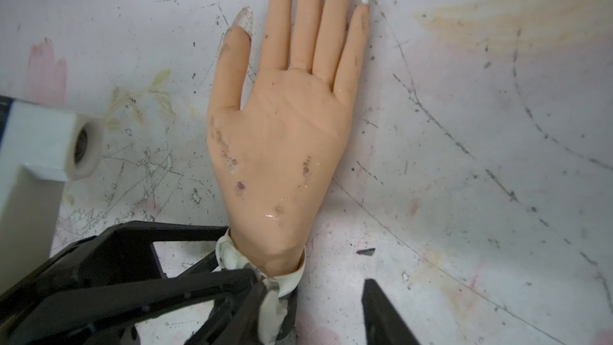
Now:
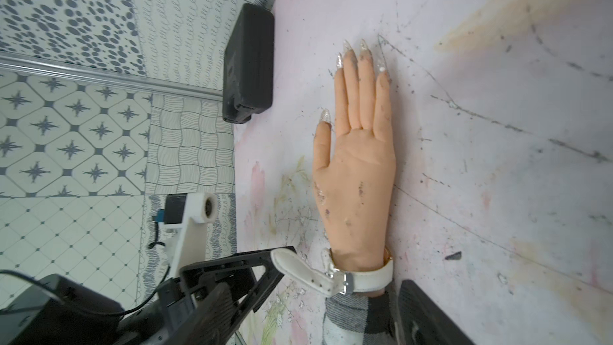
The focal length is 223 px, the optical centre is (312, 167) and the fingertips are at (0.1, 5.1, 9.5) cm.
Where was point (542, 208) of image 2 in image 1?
[458, 226]
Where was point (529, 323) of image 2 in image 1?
[415, 311]
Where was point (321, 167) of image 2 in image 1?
[230, 106]
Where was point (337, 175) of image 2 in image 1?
[264, 132]
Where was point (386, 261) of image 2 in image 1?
[303, 254]
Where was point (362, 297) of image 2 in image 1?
[283, 302]
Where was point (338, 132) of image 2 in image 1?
[266, 60]
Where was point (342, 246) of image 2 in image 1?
[268, 241]
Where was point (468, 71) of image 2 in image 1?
[443, 68]
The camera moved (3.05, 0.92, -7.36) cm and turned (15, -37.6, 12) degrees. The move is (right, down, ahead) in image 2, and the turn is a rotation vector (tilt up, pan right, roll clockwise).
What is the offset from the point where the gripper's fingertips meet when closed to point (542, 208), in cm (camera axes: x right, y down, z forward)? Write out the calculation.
Same point in image 1: (458, 226)
Lens distortion: small
Corrected for the turn = (458, 226) rotated by (-15, 37.6, -12) degrees = (1156, 345)
Disparity in x = 1156 - 542 = 614 px
Pixels from centre = 1156 - 312 = 844 px
Depth = (focal length × move right - pixels from centre × move ahead) / disparity = (223 × 3.05 - 844 × (-7.36)) / 614 = (680.15 - (-6211.84)) / 614 = 6891.99 / 614 = 11.2 cm
Right of the camera = (x - centre x) × depth / focal length = (542 - 312) × 11.2 / 223 = 11.6 cm
Down from the camera = (y - centre y) × depth / focal length = (208 - 167) × 11.2 / 223 = 2.1 cm
Offset = (right, down, depth) - fingertips = (11.6, 2.1, 11.2) - (0.1, 5.1, 9.5) = (11.5, -3.0, 1.7) cm
If I closed now, would that point be between the fingertips? no
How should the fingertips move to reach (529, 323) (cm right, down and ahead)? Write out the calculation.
Same point in image 1: (415, 311)
Lens distortion: small
Corrected for the turn = (415, 311) rotated by (-15, 37.6, -12) degrees = (1092, 655)
Disparity in x = 1092 - 529 = 563 px
Pixels from centre = 1092 - 312 = 780 px
Depth = (focal length × move right - pixels from centre × move ahead) / disparity = (223 × 3.05 - 780 × (-7.36)) / 563 = (680.15 - (-5740.8)) / 563 = 6420.95 / 563 = 11.4 cm
Right of the camera ≈ 11.2 cm
Down from the camera ≈ 7.5 cm
Offset = (right, down, depth) - fingertips = (11.2, 7.5, 11.4) - (0.1, 5.1, 9.5) = (11.1, 2.4, 1.9) cm
If I closed now, would that point be between the fingertips? no
